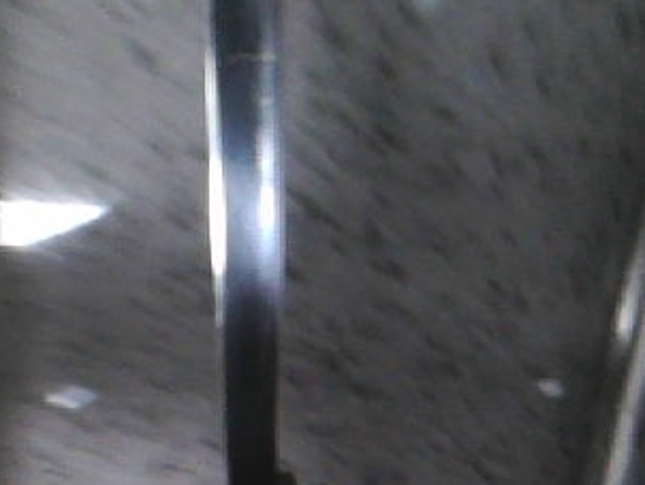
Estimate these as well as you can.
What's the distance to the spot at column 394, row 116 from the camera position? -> 14.3 cm
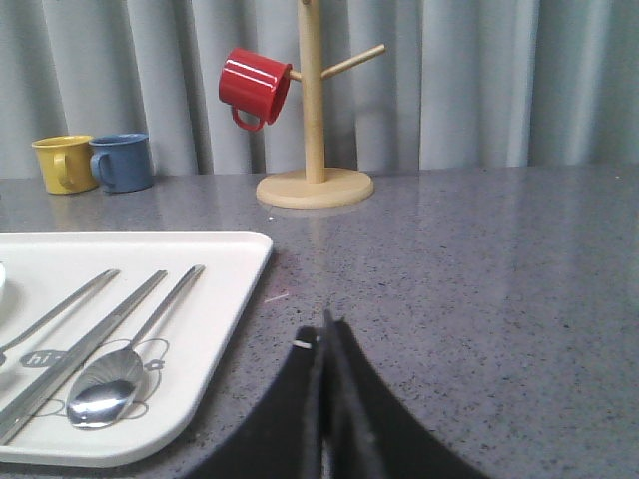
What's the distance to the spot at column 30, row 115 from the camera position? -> 75.0 cm
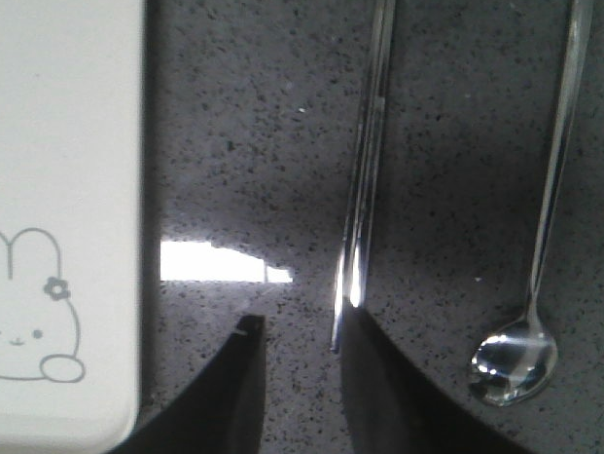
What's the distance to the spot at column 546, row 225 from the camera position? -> 21.4 cm
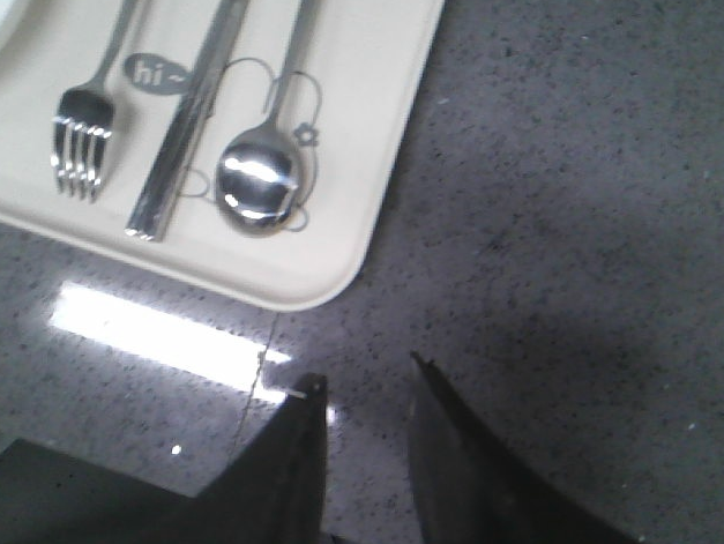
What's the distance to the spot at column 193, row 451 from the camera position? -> 25.3 cm
